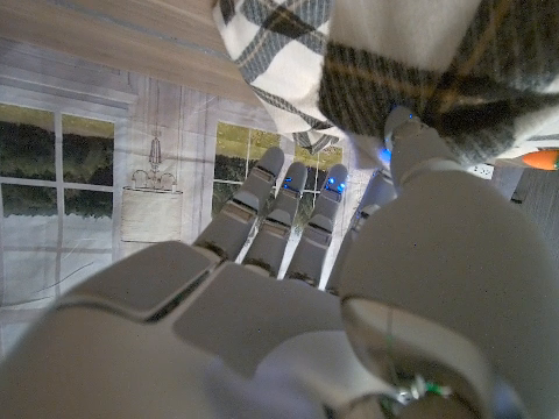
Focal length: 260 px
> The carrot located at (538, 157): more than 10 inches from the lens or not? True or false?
true
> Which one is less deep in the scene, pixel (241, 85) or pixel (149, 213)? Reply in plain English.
Comparing how far pixel (241, 85) and pixel (149, 213) are from the camera, the nearer is pixel (241, 85).
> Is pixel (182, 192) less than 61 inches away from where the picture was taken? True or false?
true
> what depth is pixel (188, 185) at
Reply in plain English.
The camera depth at pixel (188, 185) is 25.2 inches.
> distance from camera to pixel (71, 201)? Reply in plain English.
The camera depth at pixel (71, 201) is 23.4 inches.
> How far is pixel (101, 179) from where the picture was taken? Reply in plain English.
In camera coordinates, pixel (101, 179) has a depth of 23.6 inches.
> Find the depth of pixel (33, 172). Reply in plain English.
As far as I can tell, pixel (33, 172) is 22.5 inches from the camera.
